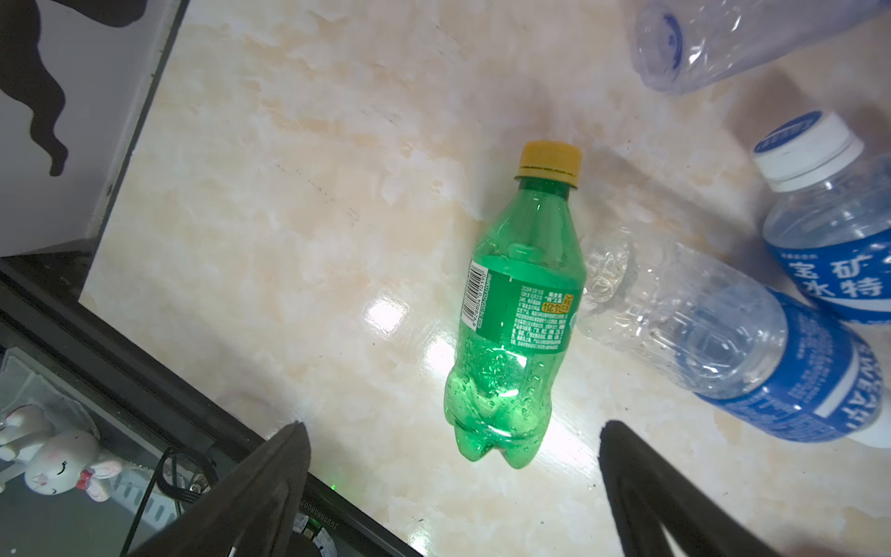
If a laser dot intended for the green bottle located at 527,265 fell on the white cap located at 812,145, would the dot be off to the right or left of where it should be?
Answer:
right
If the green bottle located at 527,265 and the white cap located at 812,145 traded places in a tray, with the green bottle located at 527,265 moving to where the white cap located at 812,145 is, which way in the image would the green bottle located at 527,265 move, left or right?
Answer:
right
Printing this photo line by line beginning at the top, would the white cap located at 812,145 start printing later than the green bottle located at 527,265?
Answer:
no
